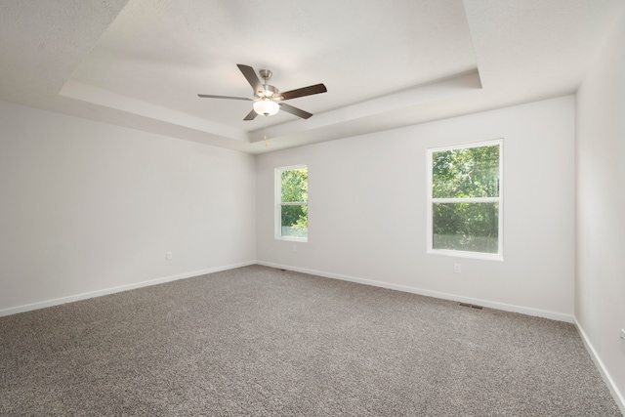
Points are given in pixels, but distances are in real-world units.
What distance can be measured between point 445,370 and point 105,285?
4.09m

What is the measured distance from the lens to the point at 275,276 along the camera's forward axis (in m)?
4.59

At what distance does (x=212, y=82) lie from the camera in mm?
2918

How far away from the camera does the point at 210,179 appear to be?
4965mm

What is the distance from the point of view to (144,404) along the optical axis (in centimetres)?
156

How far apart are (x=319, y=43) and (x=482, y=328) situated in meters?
2.92

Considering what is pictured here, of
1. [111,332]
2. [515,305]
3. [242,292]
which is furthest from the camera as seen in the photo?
[242,292]

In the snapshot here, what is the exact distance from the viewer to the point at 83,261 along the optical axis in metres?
3.53

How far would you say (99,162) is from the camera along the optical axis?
3.67 meters

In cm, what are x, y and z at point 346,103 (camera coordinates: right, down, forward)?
(42, -133, 349)

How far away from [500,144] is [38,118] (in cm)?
530

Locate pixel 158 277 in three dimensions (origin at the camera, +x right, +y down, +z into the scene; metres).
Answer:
(-2.36, 1.06, 4.27)

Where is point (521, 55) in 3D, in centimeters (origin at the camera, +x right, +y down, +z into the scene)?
(155, -114, 206)

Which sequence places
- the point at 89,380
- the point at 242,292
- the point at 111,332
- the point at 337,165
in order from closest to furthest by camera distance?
the point at 89,380 → the point at 111,332 → the point at 242,292 → the point at 337,165

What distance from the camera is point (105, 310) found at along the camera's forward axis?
122 inches

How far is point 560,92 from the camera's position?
8.84 feet

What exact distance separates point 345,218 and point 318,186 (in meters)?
0.75

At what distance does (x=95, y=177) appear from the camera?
143 inches

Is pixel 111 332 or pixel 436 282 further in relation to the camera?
pixel 436 282

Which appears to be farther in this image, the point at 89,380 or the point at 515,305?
the point at 515,305

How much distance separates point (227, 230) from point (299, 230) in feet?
4.48

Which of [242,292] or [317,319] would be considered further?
[242,292]

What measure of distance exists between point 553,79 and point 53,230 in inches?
215
